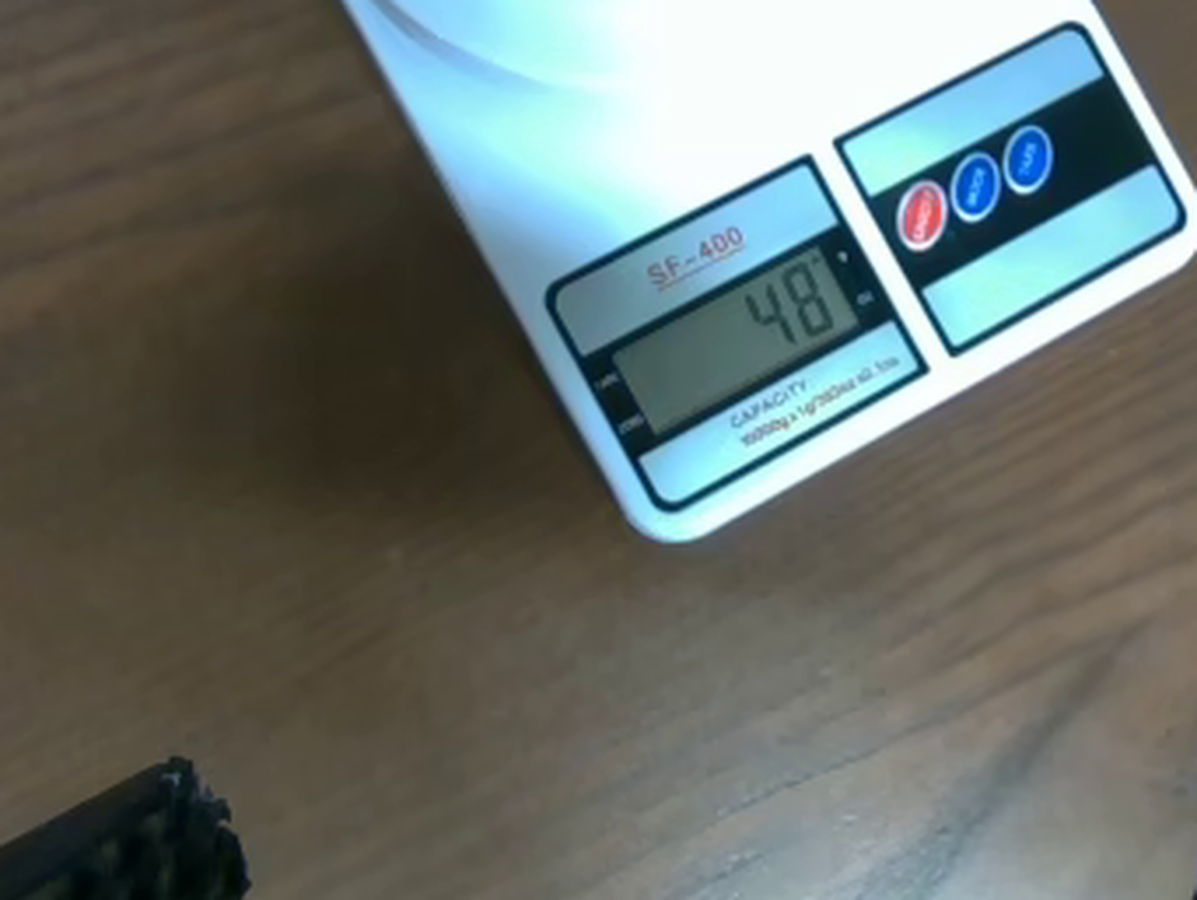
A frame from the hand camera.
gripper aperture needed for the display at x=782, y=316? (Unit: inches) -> 0.8 inches
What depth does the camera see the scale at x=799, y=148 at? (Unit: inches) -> 9.9 inches
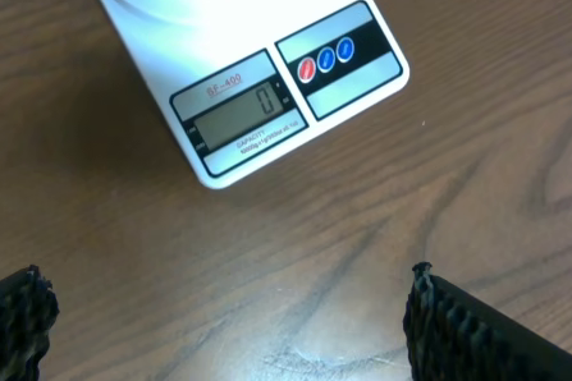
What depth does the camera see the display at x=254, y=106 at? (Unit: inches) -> 9.8 inches
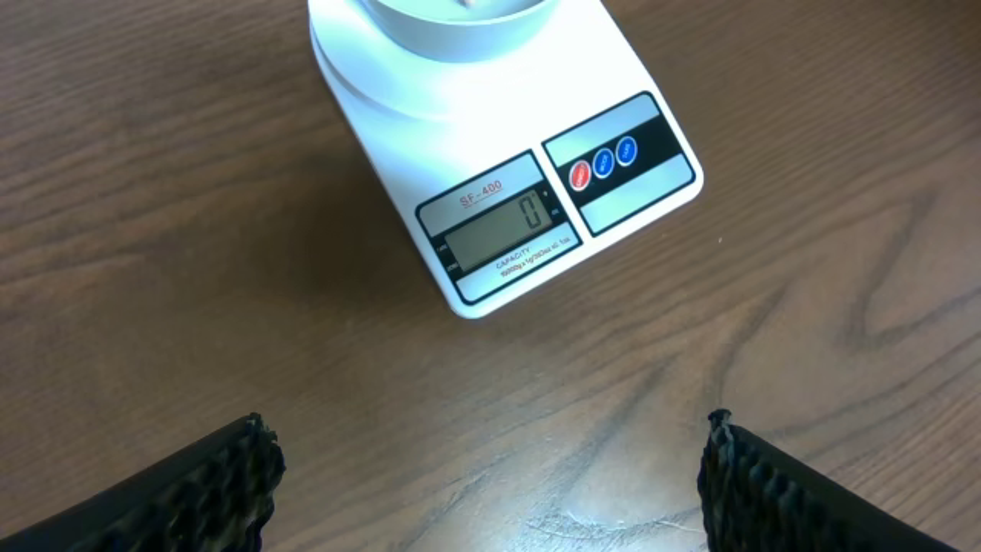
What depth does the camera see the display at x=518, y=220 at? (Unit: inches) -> 9.8 inches
